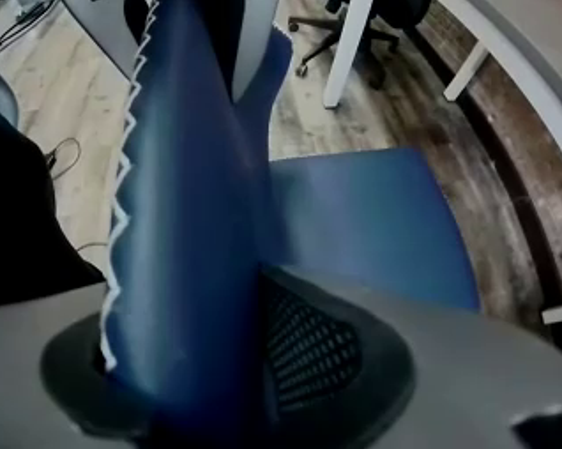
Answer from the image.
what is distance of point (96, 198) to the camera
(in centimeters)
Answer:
83.8
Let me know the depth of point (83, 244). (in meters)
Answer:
0.790
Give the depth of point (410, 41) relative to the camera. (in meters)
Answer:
1.318
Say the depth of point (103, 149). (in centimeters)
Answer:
88.7
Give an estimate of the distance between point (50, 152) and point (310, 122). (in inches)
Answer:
44.5
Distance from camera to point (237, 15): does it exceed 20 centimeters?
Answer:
No
